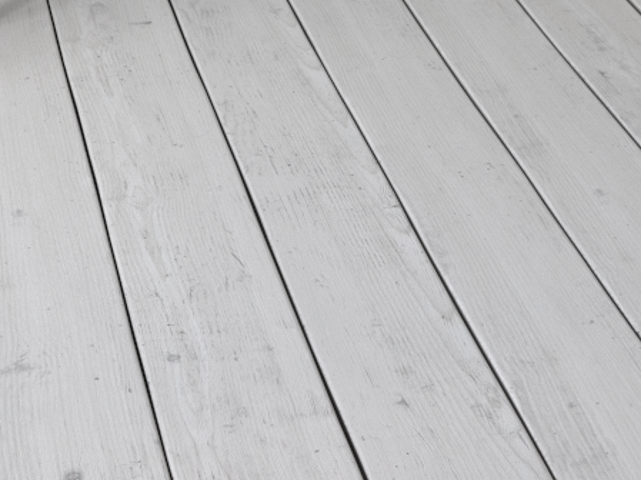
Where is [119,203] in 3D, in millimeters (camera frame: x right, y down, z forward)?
(-236, -43, 1487)

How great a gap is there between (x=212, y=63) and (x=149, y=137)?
19 cm

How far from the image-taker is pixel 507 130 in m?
1.65

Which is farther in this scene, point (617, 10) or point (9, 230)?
point (617, 10)

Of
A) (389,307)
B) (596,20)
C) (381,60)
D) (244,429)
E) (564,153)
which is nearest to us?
(244,429)

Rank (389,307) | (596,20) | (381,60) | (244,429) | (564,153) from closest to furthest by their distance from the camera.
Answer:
(244,429) < (389,307) < (564,153) < (381,60) < (596,20)

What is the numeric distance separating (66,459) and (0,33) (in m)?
0.76

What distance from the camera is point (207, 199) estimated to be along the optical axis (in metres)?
1.50

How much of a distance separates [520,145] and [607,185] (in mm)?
125

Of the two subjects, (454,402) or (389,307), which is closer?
(454,402)

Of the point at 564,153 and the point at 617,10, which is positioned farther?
the point at 617,10

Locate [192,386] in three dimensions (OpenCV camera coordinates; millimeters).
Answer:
(-128, 145, 1284)

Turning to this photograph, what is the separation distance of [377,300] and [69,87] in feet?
1.86

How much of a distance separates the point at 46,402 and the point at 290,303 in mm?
278

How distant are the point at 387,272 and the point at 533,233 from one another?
192mm

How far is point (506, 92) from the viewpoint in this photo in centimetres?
172

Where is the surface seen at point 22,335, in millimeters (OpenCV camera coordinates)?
(-307, 97, 1321)

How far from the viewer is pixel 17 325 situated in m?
1.33

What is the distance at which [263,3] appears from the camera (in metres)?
1.86

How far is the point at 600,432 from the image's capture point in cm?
127

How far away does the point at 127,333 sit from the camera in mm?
1332

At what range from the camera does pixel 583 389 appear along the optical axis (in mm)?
1309

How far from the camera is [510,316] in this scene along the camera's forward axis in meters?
1.38
